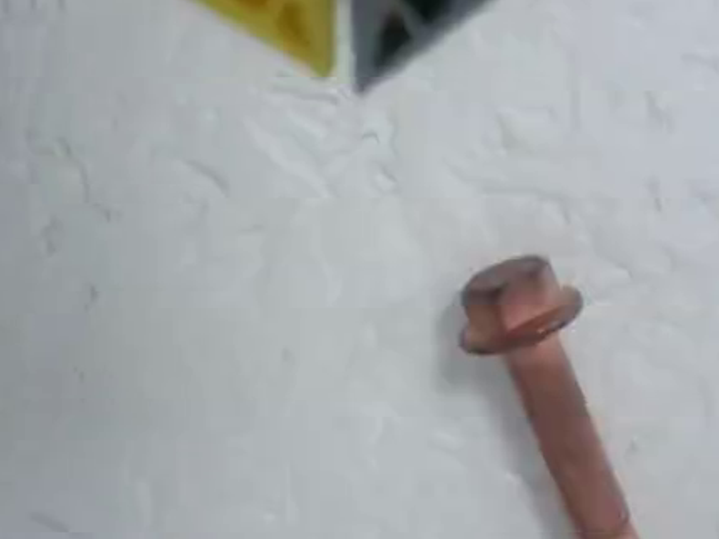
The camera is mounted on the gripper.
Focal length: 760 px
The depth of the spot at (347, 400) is 25.1 cm.
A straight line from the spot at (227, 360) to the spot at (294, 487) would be 4.6 cm long.
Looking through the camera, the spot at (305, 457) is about 24.8 cm away.
